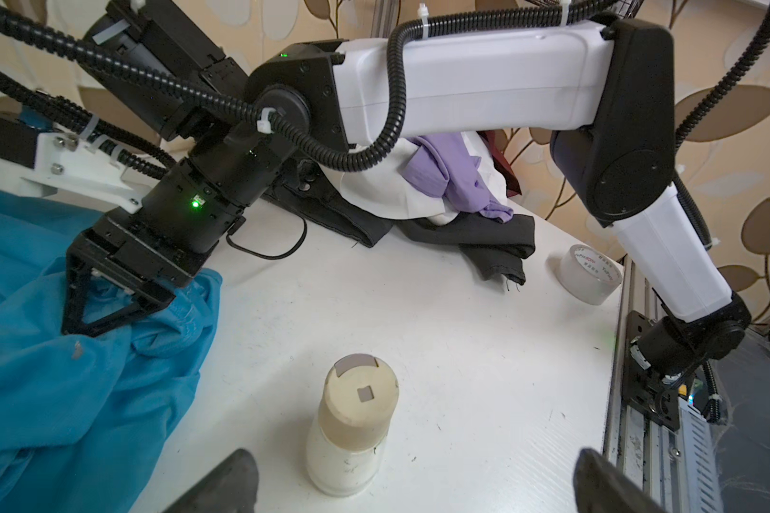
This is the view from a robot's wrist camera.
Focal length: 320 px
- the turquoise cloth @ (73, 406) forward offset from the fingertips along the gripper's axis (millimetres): 103
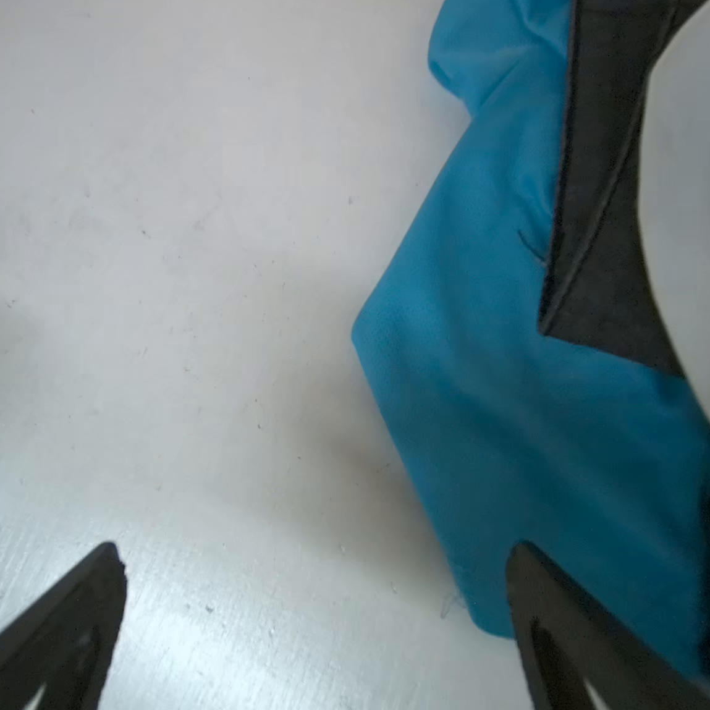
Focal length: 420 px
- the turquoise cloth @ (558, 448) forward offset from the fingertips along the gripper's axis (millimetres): 48
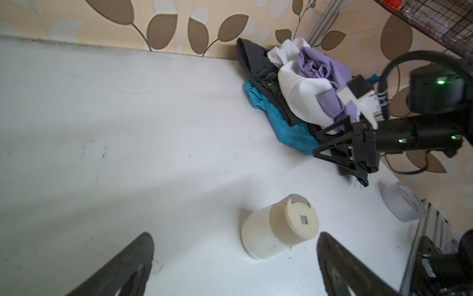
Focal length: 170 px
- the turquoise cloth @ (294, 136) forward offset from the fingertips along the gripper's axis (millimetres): 361
